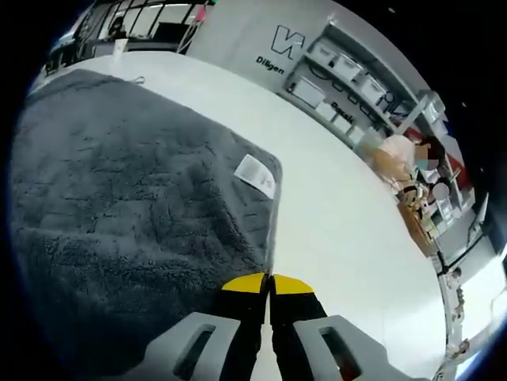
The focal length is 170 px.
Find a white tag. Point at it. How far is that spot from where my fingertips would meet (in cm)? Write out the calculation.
Where the fingertips would meet: at (276, 266), depth ≈ 12.8 cm
White tag: at (250, 170), depth ≈ 18.8 cm
Ahead = object depth − fingertip depth = 18.8 − 12.8 = 6.0 cm
Right of the fingertips ≈ -2.5 cm
Down from the fingertips ≈ -8.6 cm
Total distance = √(ahead² + right² + down²) = √(6.0² + (-2.5)² + (-8.6)²) = 10.8 cm
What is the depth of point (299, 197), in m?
0.219
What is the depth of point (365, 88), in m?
1.335
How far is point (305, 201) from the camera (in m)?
0.221
